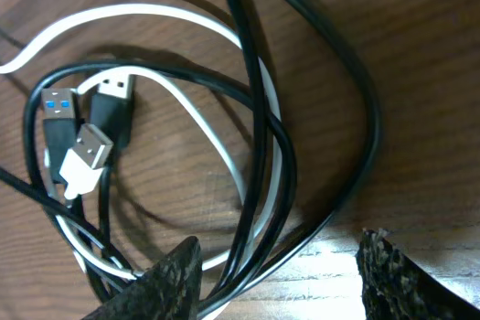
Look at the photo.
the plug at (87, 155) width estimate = 0.014 m.
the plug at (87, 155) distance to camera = 0.108 m.
